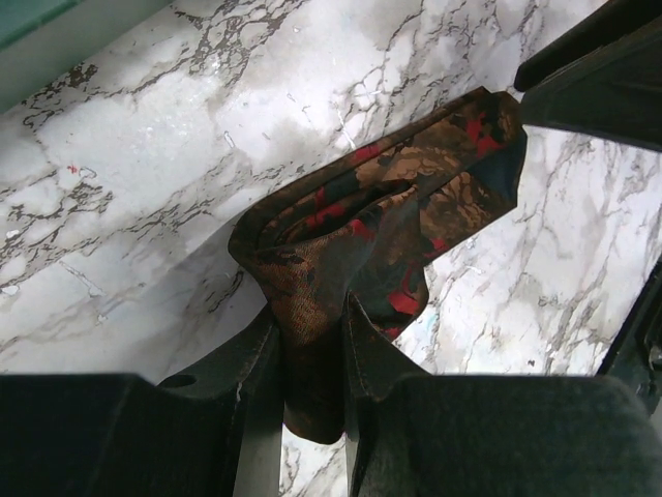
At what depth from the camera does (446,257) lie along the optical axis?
9.51 inches

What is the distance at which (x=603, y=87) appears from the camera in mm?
169

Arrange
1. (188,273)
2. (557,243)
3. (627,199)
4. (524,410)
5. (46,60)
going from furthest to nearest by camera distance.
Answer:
(627,199)
(557,243)
(188,273)
(46,60)
(524,410)

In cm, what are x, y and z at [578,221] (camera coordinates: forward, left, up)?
(33.2, -20.2, 2.7)

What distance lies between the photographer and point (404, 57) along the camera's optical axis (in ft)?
0.694

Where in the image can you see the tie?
(383, 207)

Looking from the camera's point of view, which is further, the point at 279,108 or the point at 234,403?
the point at 279,108

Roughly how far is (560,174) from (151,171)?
292 mm

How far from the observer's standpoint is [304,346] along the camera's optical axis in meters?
0.124

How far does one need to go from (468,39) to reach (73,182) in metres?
0.222

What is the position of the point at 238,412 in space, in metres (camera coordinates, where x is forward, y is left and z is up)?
(0.066, 0.016, -0.026)

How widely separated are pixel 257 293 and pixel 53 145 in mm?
90

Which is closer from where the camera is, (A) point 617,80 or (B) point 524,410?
(B) point 524,410

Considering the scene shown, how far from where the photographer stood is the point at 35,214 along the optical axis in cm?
12.8

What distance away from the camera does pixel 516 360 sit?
0.294m

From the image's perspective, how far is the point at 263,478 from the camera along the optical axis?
87 millimetres

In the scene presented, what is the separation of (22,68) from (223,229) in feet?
0.264

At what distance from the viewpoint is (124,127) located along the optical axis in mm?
141
